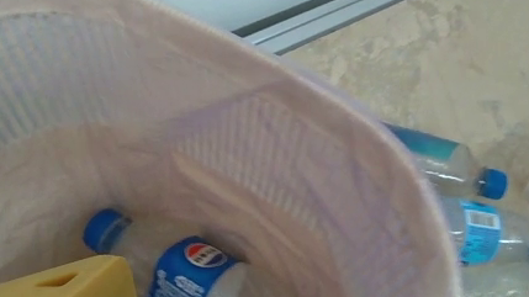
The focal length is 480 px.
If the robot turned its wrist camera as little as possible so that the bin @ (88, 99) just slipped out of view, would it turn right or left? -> Right.
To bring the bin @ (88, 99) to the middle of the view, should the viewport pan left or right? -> Left.
